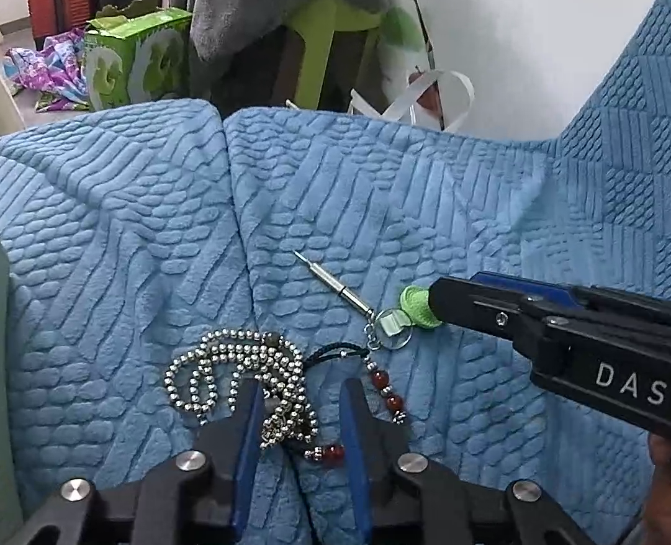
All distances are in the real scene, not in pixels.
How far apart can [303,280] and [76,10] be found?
56.56 inches

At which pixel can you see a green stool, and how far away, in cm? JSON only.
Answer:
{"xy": [336, 27], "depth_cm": 49.9}

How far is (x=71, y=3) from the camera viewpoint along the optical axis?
82.5cm

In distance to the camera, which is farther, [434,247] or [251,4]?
[251,4]

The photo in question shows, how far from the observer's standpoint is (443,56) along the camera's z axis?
614mm

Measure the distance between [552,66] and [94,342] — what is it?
60.0 cm

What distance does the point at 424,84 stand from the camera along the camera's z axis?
49.7 centimetres

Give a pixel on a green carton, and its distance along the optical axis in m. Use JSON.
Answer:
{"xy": [138, 58], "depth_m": 0.486}

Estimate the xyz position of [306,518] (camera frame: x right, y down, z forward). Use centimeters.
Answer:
(-0.9, 9.0, 11.9)

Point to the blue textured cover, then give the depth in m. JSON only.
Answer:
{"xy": [119, 257], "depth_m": 0.154}

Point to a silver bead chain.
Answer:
(237, 375)

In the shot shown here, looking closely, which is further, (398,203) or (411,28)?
(411,28)

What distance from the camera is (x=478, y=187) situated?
27.8cm

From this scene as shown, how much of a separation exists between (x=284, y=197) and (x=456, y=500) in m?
0.173

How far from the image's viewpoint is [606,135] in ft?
0.997

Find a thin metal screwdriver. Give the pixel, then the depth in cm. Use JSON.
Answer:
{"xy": [336, 285], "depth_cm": 17.8}

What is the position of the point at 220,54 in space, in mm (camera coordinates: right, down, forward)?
(-163, -330, 486)

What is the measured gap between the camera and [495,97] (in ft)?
1.760

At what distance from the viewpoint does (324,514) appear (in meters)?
0.121

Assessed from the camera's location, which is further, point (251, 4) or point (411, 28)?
point (411, 28)

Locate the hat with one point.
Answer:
(420,306)

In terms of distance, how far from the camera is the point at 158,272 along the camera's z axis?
15.7 cm

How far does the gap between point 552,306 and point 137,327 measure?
0.156m
